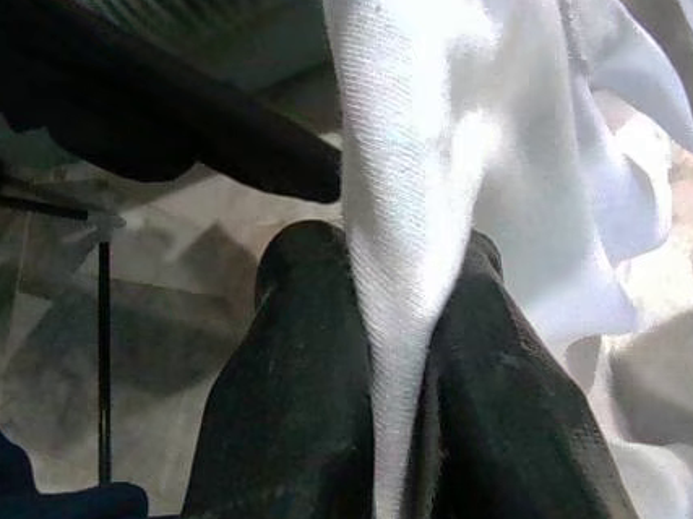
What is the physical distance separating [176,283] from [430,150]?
953 millimetres

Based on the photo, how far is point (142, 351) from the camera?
3.204ft

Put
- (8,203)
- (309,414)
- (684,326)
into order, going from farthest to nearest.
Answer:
1. (8,203)
2. (684,326)
3. (309,414)

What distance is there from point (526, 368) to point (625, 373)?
0.730 m

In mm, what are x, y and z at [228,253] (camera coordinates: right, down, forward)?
(-175, -8, 958)

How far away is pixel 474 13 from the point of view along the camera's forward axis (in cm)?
8.6

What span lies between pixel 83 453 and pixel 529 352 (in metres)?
1.032

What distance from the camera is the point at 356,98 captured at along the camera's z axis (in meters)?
0.067

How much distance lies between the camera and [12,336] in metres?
1.083

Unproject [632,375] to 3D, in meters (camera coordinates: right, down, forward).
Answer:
(0.308, 0.125, 0.722)

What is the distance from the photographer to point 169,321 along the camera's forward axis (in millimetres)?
969

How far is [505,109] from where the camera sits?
0.107 m

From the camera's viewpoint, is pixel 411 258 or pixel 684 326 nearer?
pixel 411 258

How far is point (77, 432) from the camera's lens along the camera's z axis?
0.985 meters

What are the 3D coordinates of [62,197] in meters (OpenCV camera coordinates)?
(-0.496, -0.108, 1.117)

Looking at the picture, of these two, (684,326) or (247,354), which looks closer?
(247,354)

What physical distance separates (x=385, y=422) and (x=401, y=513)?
1.2 cm

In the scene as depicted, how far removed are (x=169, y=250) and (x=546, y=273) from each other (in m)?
0.923

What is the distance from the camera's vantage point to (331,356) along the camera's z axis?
6.1 centimetres

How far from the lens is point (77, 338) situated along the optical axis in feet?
3.370

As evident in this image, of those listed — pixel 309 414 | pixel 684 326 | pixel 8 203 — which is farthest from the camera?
pixel 8 203

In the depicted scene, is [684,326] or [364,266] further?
[684,326]
